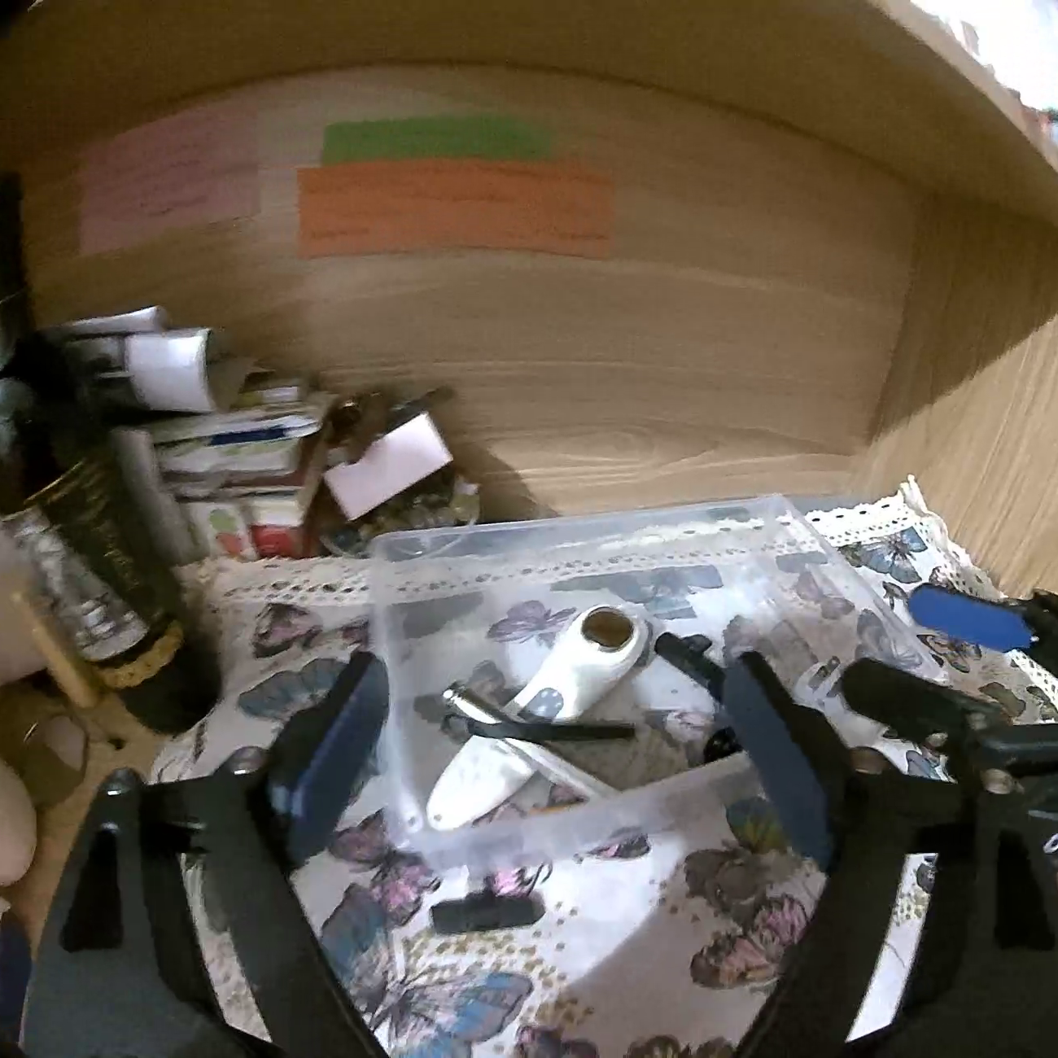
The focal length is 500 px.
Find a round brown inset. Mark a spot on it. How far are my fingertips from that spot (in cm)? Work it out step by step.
Where the fingertips would meet: at (557, 656), depth ≈ 13.1 cm
Round brown inset: at (605, 626), depth ≈ 25.7 cm
Forward = object depth − fingertip depth = 25.7 − 13.1 = 12.6 cm
Right of the fingertips ≈ 2.5 cm
Down from the fingertips ≈ 1.8 cm
Total distance = √(forward² + right² + down²) = √(12.6² + 2.5² + 1.8²) = 13.0 cm
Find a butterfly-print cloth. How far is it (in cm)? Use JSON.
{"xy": [659, 946], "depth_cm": 15.3}
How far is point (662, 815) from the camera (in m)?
0.185
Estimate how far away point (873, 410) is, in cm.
44.0
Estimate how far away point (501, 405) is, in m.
0.356
